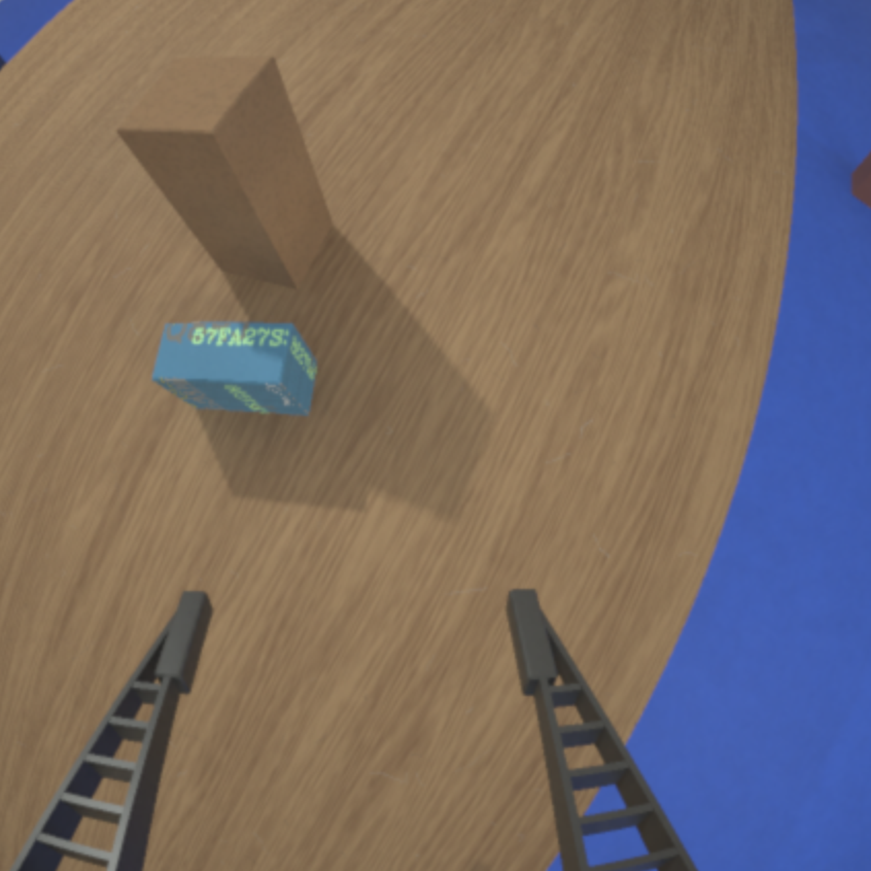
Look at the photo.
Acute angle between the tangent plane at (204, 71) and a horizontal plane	0°
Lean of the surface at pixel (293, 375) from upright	1°
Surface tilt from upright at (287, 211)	0°
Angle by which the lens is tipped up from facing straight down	14°
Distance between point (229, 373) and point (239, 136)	4 in
